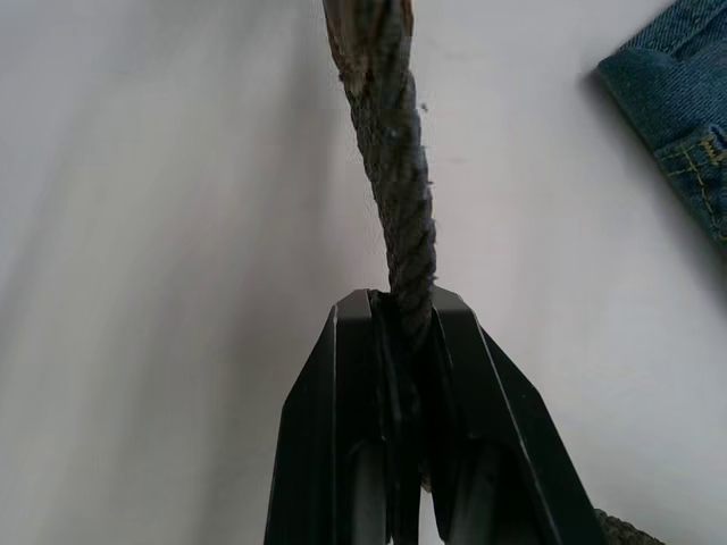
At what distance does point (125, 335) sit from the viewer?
0.518ft

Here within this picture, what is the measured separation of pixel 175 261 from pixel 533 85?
15.0 cm

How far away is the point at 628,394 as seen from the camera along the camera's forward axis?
134mm

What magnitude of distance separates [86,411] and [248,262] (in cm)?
7.5

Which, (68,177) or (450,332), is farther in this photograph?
(68,177)

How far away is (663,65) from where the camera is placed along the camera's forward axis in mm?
150

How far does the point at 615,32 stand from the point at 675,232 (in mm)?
83

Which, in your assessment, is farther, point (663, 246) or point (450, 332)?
point (663, 246)

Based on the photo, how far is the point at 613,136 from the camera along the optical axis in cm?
15.9

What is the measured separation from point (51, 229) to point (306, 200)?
0.102 m

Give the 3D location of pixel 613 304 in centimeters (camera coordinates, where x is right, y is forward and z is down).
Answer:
(8.2, 14.3, 1.2)

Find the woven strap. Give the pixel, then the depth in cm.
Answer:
(400,215), 6.6 cm

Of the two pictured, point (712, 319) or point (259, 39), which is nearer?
point (712, 319)

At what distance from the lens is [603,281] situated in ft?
0.477

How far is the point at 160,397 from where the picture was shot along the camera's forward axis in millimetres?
149

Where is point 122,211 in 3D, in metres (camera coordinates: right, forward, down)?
(-0.093, 0.171, -0.022)

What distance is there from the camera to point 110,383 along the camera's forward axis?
6.05 inches

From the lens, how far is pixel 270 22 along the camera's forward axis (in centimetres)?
18.6
